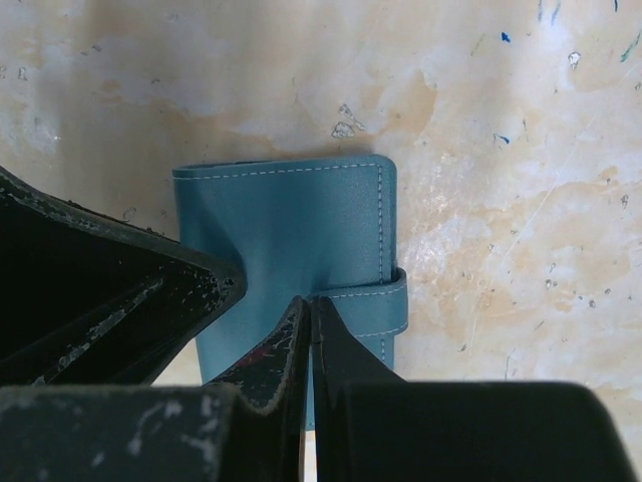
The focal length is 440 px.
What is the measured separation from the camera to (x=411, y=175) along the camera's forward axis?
161mm

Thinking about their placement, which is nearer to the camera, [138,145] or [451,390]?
[451,390]

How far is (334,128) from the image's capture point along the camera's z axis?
15.7 centimetres

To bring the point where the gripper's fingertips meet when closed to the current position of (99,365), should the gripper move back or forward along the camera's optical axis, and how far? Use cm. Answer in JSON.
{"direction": "back", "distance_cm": 3.7}

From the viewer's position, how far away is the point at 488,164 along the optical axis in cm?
16.0

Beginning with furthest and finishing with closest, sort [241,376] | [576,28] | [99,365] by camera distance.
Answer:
[576,28], [99,365], [241,376]

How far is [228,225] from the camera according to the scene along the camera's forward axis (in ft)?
0.489

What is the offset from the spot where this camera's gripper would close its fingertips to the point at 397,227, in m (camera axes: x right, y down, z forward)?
(0.032, -0.027, 0.018)

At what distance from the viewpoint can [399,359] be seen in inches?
7.15

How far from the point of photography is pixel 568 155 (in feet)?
0.521

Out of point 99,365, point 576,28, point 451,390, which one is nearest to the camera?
point 451,390

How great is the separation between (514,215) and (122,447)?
163 millimetres

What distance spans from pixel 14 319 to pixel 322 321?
0.069 metres

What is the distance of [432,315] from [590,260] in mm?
66

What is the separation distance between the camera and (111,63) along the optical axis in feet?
0.497

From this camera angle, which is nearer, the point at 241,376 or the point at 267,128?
the point at 241,376

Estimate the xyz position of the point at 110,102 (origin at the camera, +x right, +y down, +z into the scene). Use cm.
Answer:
(-7.5, -4.9, 15.5)

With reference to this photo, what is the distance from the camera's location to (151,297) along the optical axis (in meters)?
0.121

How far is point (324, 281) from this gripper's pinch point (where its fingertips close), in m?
0.010

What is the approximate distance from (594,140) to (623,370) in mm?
100

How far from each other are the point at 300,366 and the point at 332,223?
67 mm

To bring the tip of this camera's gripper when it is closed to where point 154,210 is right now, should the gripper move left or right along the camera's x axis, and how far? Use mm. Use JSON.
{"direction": "left", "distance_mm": 61}

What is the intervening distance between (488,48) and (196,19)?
0.101 metres

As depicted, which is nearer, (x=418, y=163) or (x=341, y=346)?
(x=341, y=346)

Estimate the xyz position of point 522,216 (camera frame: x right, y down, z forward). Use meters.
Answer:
(0.077, -0.009, 0.165)

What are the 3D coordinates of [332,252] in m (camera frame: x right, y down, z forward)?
(0.004, 0.004, 0.153)

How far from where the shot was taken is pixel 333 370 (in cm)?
8.3
